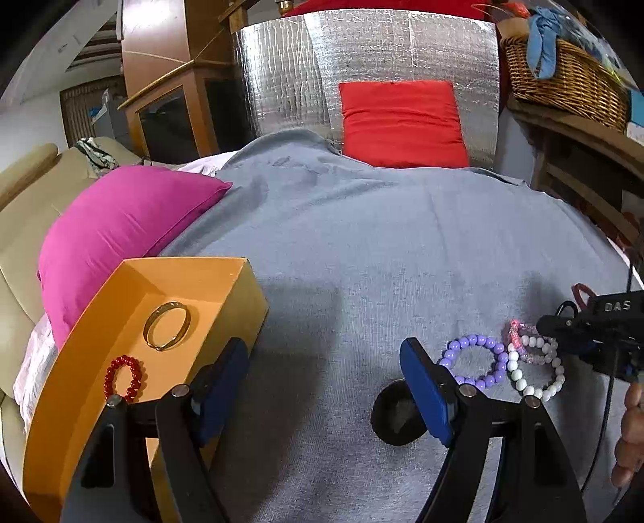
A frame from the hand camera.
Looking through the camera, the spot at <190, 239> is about 0.34 m away.
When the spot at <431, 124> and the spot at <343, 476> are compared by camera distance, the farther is the spot at <431, 124>.
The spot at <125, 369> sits 0.19 m from the camera.
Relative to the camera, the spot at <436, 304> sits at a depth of 0.21 m.
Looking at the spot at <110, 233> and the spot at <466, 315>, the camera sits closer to the spot at <466, 315>.
